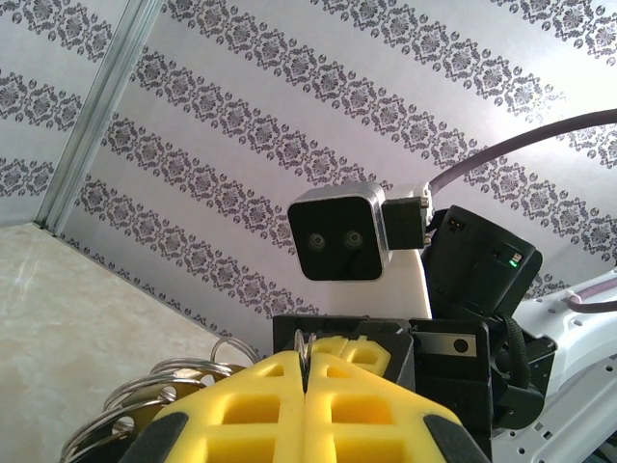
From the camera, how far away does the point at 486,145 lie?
2.115 ft

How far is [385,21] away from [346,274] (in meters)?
0.605

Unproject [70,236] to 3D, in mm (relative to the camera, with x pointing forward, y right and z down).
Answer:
(757, -465, 4)

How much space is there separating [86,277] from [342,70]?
0.550 meters

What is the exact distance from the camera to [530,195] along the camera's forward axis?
0.649 m

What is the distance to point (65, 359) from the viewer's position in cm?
43.5

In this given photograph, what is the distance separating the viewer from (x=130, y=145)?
719 millimetres

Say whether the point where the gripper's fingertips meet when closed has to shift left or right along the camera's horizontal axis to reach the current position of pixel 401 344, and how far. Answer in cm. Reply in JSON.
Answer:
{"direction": "right", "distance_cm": 3.8}

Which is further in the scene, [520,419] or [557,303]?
[557,303]

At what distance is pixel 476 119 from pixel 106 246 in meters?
0.729

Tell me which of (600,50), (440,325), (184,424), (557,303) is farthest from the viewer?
(600,50)

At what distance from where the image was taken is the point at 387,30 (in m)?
0.638

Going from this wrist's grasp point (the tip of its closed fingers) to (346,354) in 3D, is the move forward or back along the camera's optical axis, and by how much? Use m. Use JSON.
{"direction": "forward", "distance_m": 0.052}

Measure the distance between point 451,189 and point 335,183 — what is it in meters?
0.204

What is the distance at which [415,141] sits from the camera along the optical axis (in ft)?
2.157

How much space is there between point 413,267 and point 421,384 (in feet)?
0.172

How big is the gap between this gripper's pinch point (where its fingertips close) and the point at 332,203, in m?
0.092

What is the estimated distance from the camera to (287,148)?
2.247 feet

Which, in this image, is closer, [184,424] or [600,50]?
[184,424]

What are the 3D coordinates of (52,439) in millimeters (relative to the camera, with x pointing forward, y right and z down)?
(344, -229, 187)

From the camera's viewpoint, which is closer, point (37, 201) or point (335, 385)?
point (335, 385)

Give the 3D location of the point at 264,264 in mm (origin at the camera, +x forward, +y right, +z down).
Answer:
(717, -71, 57)

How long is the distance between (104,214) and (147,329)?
29.8 cm

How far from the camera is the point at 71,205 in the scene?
74.5 cm

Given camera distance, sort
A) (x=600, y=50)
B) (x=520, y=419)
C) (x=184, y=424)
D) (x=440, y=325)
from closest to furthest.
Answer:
(x=184, y=424)
(x=440, y=325)
(x=520, y=419)
(x=600, y=50)

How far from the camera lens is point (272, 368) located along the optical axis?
0.270ft

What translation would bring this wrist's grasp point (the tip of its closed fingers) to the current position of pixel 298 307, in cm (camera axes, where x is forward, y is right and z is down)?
(62.5, -0.8, 10.3)
